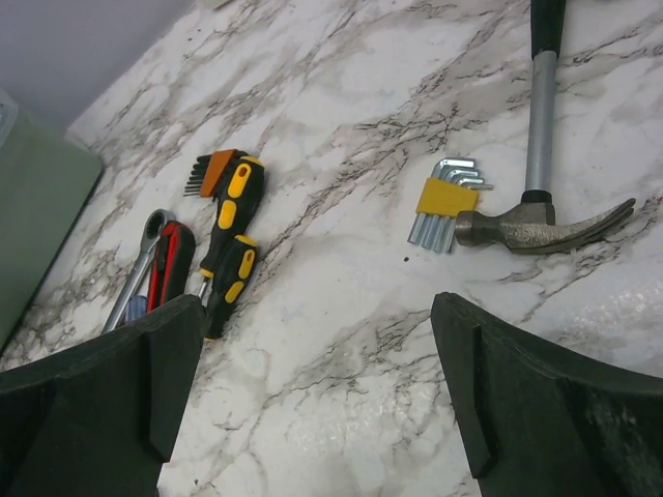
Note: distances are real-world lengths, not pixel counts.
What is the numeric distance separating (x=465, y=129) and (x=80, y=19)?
538mm

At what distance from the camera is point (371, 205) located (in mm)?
280

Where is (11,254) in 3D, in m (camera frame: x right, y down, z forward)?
(-0.381, 0.004, 0.475)

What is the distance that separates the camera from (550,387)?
0.07m

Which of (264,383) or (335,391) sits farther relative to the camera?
(264,383)

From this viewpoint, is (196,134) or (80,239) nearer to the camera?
(196,134)

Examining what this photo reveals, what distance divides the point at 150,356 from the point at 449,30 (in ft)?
0.95

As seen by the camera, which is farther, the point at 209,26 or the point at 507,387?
the point at 209,26

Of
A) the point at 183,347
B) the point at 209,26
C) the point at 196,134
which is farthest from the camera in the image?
the point at 209,26

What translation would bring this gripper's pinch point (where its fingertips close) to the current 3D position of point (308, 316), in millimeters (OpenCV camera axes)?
(-12, 26, 133)

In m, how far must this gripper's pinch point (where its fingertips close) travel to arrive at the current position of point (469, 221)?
0.11

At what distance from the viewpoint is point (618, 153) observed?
20.6 centimetres

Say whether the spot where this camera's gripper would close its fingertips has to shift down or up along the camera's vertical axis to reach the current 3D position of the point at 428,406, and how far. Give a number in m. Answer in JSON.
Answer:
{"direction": "down", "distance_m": 0.066}

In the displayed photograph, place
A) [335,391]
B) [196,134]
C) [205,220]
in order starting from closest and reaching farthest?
[335,391], [205,220], [196,134]

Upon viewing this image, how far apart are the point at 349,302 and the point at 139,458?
178mm

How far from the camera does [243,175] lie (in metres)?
0.33

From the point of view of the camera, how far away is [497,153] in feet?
0.79

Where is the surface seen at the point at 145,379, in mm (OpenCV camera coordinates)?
(-48, 33, 104)

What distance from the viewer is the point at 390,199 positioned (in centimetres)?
27.3

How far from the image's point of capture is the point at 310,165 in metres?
0.32

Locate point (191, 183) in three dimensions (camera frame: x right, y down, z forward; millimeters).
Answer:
(-138, -65, 391)

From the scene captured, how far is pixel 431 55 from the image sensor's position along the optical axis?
29.0 centimetres

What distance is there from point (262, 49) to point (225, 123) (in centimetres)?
8.5

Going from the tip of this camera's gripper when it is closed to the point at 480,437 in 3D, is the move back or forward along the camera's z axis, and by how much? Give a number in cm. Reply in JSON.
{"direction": "back", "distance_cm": 4.4}

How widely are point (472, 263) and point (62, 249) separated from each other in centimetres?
51.7

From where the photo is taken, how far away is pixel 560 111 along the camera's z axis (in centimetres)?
22.8

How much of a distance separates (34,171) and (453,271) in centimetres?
47.2
